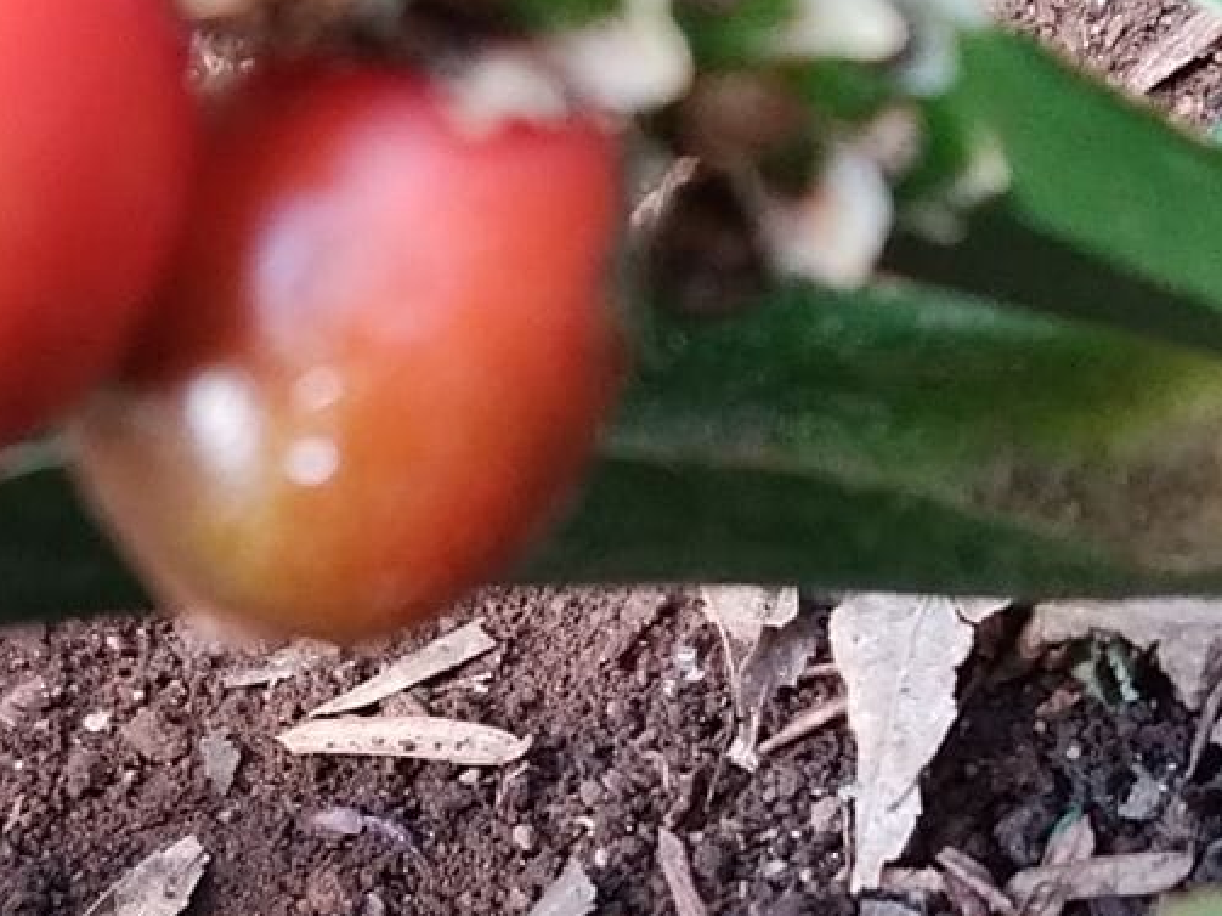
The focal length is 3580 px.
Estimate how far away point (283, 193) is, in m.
0.245
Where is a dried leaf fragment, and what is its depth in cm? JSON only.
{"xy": [895, 710], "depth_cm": 45.8}
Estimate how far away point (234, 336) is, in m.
0.245
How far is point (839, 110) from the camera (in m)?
0.264
